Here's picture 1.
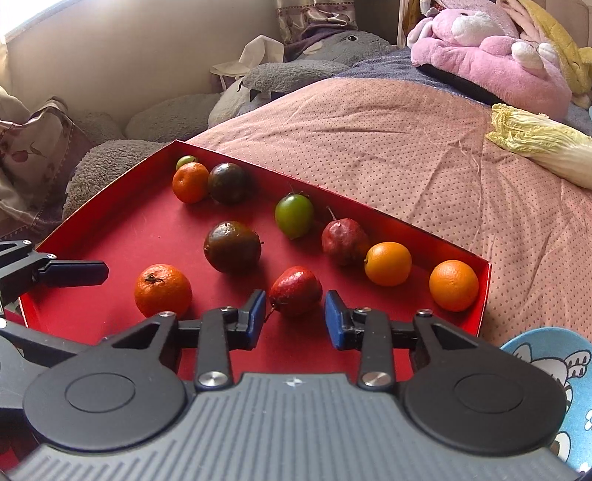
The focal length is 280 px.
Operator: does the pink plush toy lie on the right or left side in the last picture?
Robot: right
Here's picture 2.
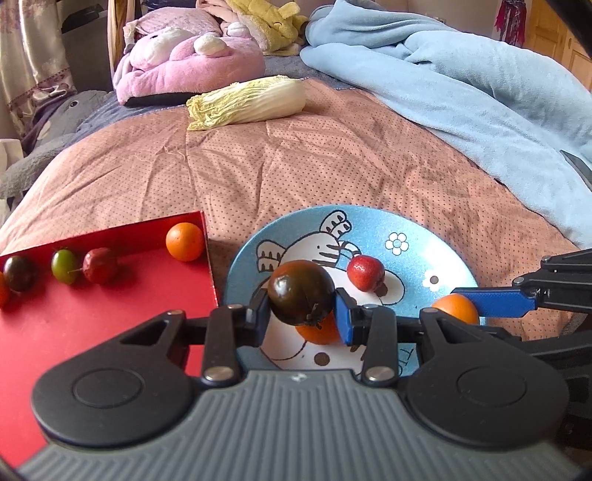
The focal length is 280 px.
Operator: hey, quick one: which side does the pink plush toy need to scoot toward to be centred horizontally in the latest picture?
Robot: right
